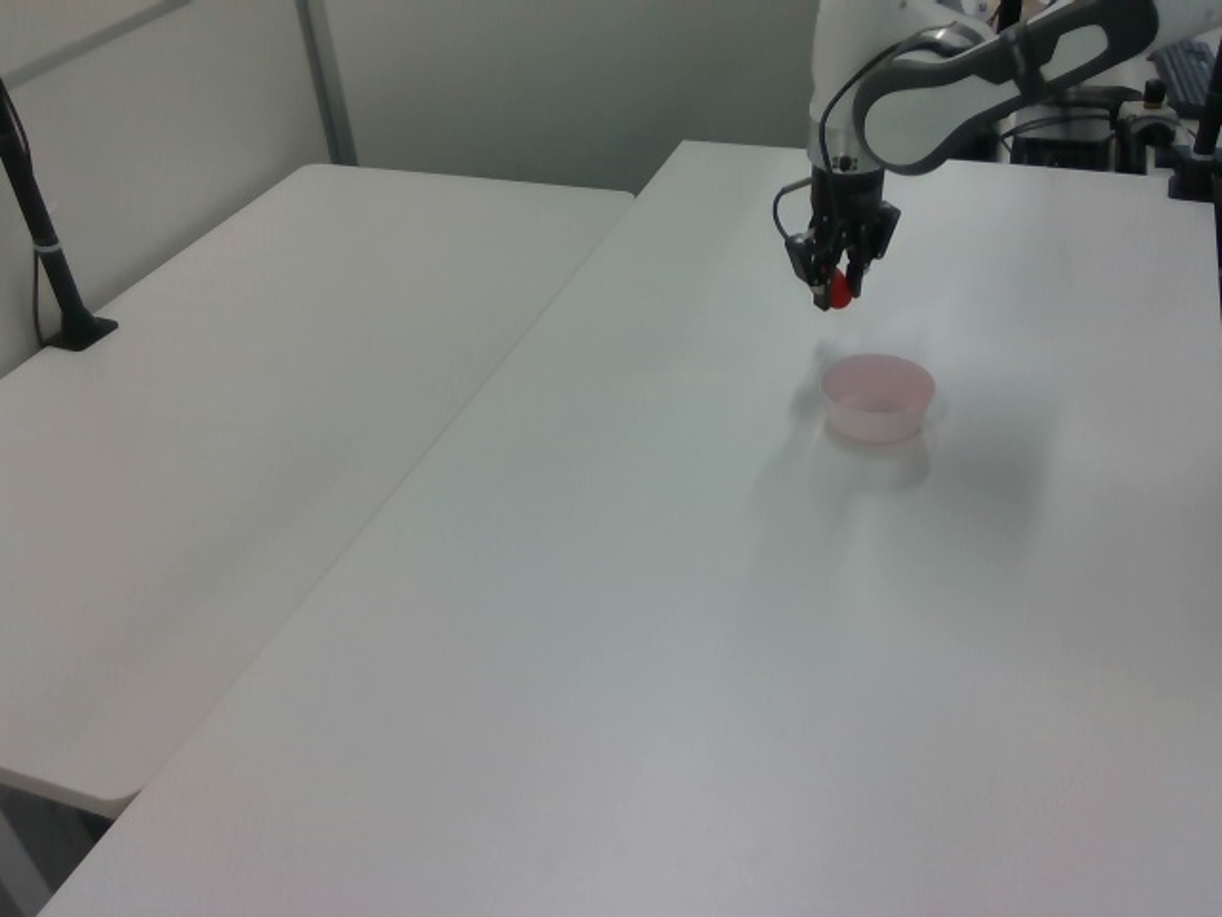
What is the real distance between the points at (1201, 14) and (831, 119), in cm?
33.8
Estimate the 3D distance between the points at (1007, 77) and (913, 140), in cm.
9.1
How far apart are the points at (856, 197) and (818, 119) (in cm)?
9.2
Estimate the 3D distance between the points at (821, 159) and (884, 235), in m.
0.152
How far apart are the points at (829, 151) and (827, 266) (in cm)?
14.3
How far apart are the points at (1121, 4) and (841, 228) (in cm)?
38.6
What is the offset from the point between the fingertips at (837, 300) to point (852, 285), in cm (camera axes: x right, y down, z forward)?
1.7, -1.7, -0.2
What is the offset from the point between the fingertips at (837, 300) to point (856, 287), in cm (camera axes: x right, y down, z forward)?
2.0, -1.4, -0.7
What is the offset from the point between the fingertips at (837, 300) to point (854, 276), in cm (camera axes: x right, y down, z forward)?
1.7, -2.6, -1.2
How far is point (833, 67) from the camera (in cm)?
110.4
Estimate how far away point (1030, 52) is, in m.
0.943
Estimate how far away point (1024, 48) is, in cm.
94.4
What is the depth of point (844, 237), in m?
1.241
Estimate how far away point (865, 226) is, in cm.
124.7
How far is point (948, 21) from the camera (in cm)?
106.3
